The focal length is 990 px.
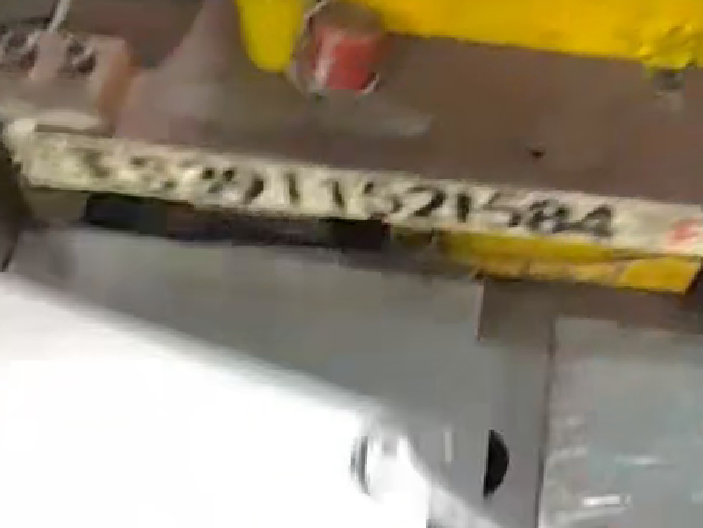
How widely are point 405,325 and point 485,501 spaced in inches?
6.24

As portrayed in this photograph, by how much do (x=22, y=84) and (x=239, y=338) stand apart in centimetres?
22.5

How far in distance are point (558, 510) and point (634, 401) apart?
8.0 cm

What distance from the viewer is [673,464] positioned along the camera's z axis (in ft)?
1.940

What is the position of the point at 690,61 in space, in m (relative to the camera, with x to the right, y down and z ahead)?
(0.197, -0.116, 0.546)

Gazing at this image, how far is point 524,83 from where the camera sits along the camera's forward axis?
55.2 centimetres

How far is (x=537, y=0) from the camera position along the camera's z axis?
1.772 feet

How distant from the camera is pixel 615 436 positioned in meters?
0.598

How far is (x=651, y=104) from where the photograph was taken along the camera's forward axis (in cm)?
53.3

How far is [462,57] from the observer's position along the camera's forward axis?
559mm

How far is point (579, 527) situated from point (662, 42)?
11.11 inches

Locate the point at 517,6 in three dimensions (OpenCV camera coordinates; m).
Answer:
(0.095, -0.145, 0.544)

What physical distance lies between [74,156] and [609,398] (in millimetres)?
342

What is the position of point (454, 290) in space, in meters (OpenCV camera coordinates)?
(0.075, 0.017, 0.693)

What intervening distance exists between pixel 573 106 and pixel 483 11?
2.93 inches

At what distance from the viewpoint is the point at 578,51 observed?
1.802ft

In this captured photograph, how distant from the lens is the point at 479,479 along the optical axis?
58.1cm

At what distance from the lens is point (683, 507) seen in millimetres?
585
